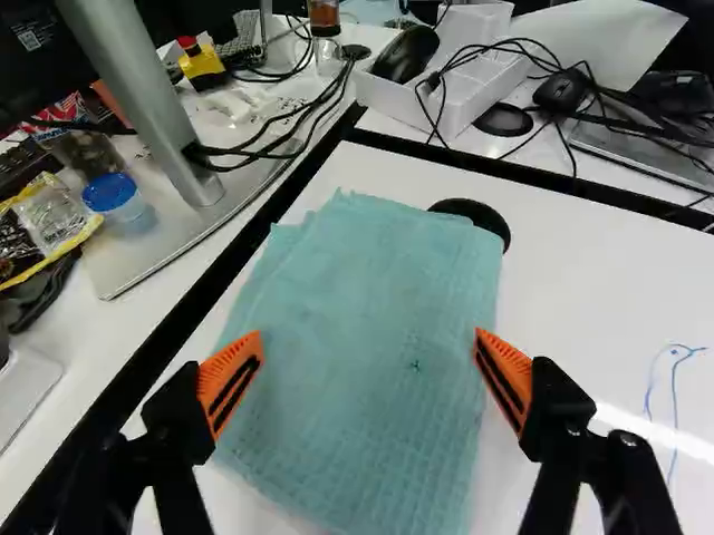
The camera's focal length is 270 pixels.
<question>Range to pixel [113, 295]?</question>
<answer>0.284 m</answer>
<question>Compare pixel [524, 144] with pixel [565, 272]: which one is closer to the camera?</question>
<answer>pixel [565, 272]</answer>
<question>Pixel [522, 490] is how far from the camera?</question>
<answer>0.163 m</answer>
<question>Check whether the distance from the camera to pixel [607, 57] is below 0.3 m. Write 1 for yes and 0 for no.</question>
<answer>0</answer>
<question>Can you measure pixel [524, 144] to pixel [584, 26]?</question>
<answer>0.216 m</answer>
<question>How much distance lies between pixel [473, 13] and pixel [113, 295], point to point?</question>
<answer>0.570 m</answer>
